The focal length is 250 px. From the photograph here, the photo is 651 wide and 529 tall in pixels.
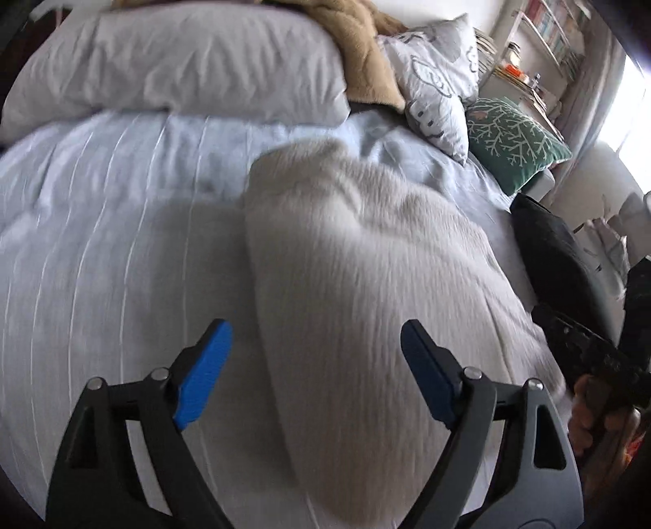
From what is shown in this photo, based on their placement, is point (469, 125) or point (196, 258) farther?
point (469, 125)

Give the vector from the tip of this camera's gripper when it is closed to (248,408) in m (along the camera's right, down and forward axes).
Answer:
(-0.054, 0.084, 0.040)

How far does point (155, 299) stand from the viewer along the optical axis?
18.4cm

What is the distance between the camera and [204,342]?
0.090 meters

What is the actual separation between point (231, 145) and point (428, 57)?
65.4 centimetres

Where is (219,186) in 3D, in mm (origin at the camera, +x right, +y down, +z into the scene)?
(-122, -92, 291)

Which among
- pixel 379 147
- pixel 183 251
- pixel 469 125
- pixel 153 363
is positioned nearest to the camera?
pixel 153 363

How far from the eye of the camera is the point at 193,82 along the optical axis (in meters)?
0.296

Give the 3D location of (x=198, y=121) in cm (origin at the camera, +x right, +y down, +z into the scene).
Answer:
(-20.3, -23.8, 34.9)

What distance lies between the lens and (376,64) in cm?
36.3

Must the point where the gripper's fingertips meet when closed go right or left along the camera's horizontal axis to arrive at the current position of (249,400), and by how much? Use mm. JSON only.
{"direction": "left", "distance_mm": 54}

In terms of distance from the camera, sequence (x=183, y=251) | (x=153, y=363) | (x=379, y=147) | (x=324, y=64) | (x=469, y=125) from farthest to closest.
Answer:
(x=469, y=125) > (x=379, y=147) > (x=324, y=64) > (x=183, y=251) > (x=153, y=363)

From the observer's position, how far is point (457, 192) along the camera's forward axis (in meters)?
0.449

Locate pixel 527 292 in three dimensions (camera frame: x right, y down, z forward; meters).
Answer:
(0.365, 0.057, 0.317)

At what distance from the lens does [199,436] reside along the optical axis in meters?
0.146

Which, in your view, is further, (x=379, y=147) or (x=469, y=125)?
(x=469, y=125)

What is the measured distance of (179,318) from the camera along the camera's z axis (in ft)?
0.606

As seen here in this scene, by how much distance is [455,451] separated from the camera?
4.1 cm

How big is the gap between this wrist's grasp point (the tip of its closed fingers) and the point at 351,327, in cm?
2.0

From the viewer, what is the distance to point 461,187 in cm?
47.7

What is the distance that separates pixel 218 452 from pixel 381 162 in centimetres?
51.2

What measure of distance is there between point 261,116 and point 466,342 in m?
0.423

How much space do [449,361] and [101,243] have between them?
0.995 ft

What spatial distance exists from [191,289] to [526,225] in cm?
55.4

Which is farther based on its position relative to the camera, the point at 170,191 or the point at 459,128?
the point at 459,128

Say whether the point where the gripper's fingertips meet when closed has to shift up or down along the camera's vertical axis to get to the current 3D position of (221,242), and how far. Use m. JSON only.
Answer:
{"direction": "up", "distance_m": 0.053}

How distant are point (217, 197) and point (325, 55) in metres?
0.327
